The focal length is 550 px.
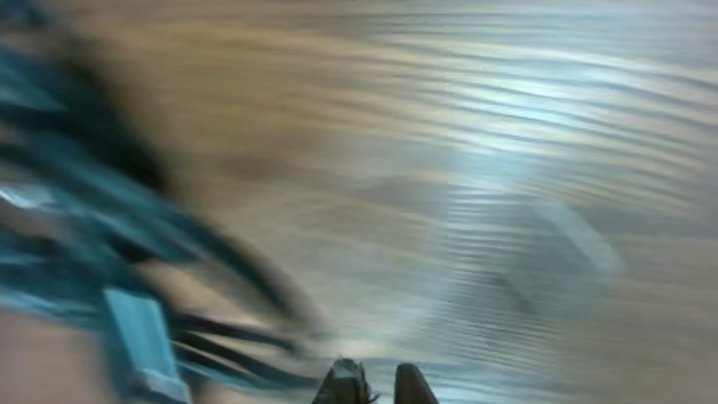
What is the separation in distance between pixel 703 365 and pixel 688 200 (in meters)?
0.079

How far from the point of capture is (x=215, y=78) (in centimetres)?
31.4

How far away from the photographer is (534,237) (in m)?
0.268

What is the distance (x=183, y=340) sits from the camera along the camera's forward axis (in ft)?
1.095

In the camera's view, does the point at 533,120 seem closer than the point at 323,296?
Yes

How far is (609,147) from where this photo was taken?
25.4 centimetres

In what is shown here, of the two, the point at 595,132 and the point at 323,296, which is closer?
the point at 595,132

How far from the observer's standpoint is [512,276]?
0.896 feet

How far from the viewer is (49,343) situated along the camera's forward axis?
369 mm

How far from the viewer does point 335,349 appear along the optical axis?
1.007ft

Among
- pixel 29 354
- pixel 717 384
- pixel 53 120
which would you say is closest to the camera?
pixel 717 384

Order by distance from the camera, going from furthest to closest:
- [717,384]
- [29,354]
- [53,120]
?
[29,354] > [53,120] > [717,384]

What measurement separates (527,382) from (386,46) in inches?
7.37

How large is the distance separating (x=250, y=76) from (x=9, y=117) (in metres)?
0.138

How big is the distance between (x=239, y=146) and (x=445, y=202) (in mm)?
121

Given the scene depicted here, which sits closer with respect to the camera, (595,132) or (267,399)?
(595,132)

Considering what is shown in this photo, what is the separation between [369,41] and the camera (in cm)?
28.5

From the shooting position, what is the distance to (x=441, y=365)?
289 mm

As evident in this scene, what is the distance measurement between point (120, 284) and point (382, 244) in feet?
0.481

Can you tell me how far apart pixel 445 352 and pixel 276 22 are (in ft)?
0.653

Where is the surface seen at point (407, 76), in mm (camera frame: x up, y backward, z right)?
(65, -281, 26)

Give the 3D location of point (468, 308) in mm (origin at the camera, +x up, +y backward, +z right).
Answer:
(-55, -282, 57)

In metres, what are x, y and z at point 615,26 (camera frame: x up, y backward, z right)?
(0.082, -0.248, 0.121)
